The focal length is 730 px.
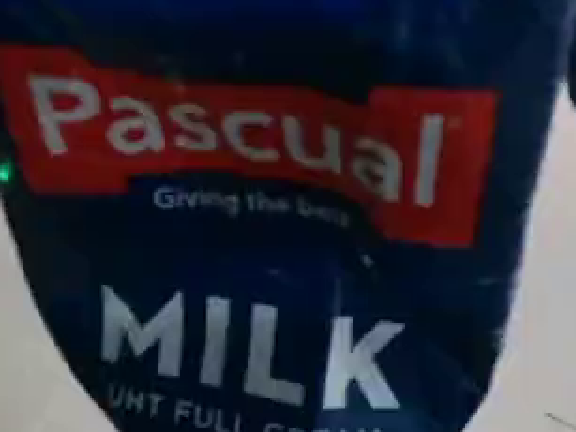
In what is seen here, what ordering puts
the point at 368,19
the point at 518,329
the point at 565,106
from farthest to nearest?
the point at 565,106 > the point at 518,329 > the point at 368,19

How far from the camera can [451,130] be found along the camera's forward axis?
63 mm

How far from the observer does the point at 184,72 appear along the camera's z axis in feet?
0.210

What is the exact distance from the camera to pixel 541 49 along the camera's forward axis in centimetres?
6.0

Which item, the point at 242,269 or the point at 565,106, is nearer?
the point at 242,269

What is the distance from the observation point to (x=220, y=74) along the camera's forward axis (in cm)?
6.4

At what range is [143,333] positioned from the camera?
0.246 ft

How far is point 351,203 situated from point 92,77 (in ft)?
0.084

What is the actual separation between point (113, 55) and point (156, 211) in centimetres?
1.5

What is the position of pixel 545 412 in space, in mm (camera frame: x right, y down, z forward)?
(88, 67, 242)

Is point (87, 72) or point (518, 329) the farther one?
point (518, 329)

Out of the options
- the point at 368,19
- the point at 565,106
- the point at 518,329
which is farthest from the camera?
the point at 565,106

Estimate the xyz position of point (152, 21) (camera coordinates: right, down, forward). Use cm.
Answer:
(-1.1, -1.6, 6.2)

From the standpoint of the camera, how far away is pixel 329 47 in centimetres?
6.1

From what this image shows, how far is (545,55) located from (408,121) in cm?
1.3

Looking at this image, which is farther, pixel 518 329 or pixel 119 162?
pixel 518 329

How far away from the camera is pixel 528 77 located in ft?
0.200

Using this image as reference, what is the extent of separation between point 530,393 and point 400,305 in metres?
0.200

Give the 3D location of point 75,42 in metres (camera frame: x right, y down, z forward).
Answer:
(-0.018, -0.015, 0.064)

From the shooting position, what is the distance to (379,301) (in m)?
0.072

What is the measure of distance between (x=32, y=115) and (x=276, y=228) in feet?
0.081

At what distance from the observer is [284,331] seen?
0.240 feet
